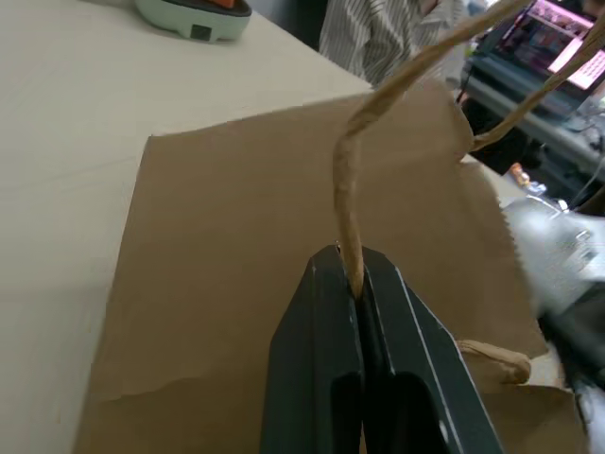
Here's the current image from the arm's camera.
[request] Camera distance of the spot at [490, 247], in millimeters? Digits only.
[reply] 113
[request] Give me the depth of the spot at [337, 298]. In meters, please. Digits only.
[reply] 0.067
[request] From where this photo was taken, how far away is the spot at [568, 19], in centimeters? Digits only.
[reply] 113.3
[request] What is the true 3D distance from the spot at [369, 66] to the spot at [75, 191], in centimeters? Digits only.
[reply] 84.9
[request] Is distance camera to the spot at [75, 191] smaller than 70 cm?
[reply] yes
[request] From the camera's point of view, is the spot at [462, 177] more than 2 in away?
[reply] yes
